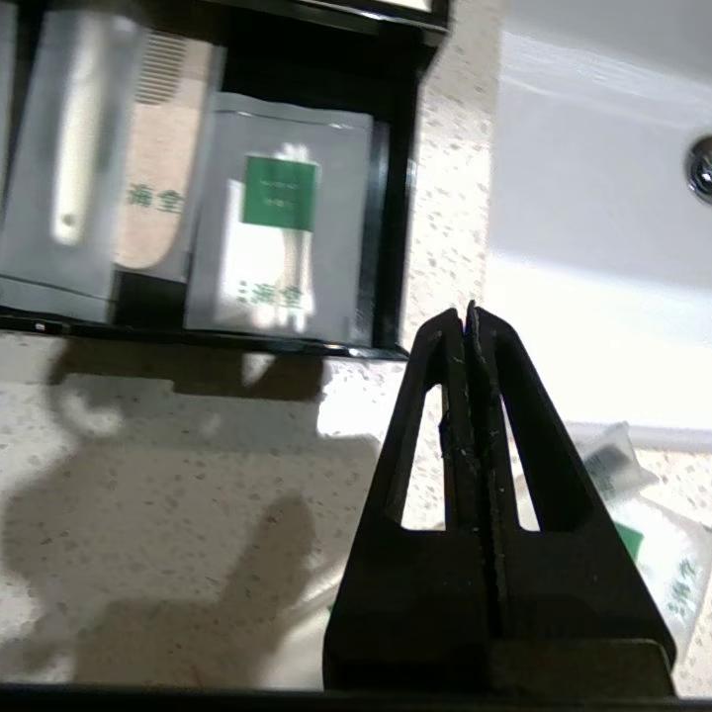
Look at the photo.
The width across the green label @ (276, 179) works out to 0.028 m.
